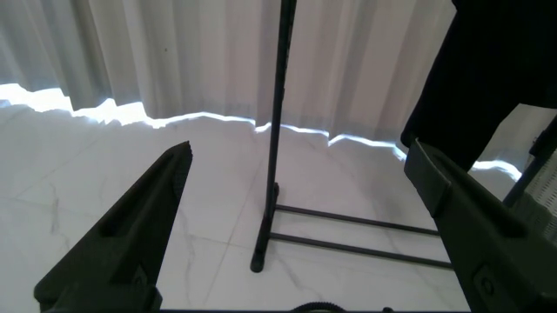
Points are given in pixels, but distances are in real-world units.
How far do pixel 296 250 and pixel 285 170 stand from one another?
44.0 cm

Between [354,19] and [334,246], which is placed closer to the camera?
[334,246]

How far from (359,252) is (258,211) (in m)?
0.388

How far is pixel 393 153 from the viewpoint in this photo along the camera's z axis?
1489 mm

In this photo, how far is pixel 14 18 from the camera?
1.320 metres

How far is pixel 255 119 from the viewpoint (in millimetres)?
1568

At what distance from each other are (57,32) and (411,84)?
1.672 metres

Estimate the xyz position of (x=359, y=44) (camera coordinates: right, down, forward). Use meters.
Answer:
(0.383, -0.531, 1.325)

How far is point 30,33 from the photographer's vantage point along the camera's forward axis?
1.362 meters

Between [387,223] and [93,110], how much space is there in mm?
1519

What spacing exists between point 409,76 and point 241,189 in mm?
980

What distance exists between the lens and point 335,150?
1.461 meters

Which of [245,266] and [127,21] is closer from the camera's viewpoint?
[245,266]

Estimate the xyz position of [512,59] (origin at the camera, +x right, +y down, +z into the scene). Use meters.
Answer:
(0.496, -0.209, 0.594)

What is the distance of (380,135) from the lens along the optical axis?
1.578 metres

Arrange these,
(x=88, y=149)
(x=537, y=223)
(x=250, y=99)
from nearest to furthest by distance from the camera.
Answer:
(x=537, y=223), (x=88, y=149), (x=250, y=99)

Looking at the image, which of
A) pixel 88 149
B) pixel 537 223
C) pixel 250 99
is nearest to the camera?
pixel 537 223

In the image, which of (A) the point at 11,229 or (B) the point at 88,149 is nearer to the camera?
(A) the point at 11,229

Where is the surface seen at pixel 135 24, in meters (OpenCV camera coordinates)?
(-0.645, -0.599, 1.257)

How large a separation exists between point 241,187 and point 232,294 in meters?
0.456

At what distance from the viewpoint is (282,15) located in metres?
0.643

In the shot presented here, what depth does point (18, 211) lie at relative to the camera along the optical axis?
36.72 inches

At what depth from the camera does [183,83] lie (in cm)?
148.9
